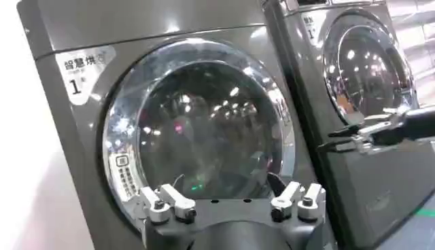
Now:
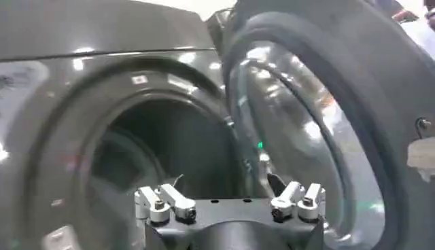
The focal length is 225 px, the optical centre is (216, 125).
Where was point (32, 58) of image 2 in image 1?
[107, 43]
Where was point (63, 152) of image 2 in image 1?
[120, 109]
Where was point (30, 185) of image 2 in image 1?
[100, 127]
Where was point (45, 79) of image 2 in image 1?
[112, 59]
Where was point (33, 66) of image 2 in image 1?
[106, 49]
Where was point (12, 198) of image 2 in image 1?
[91, 133]
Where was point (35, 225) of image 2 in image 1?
[101, 151]
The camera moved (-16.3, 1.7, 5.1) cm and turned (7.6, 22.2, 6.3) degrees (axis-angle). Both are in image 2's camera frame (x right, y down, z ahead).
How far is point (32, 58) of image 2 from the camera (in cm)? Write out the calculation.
Same point in image 1: (107, 43)
Lens distortion: small
With the camera's turn undone = (107, 43) rotated by (-7.6, -22.2, -6.3) degrees = (-36, 75)
Disparity in x = -36 - 32 = -68 px
Pixels from centre = -36 - 216 = -252 px
Depth = (focal length * move right - pixels from centre * move ahead) / disparity = (225 * (-16.3) - (-252) * 5.1) / (-68) = (-3667.5 - (-1285.2)) / (-68) = -2382.3 / (-68) = 35.0 cm
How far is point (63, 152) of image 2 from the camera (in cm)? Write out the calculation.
Same point in image 1: (120, 109)
Lens distortion: small
With the camera's turn undone = (120, 109) rotated by (-7.6, -22.2, -6.3) degrees = (-12, 159)
Disparity in x = -12 - 63 = -75 px
Pixels from centre = -12 - 216 = -228 px
Depth = (focal length * move right - pixels from centre * move ahead) / disparity = (225 * (-16.3) - (-228) * 5.1) / (-75) = (-3667.5 - (-1162.8)) / (-75) = -2504.7 / (-75) = 33.4 cm
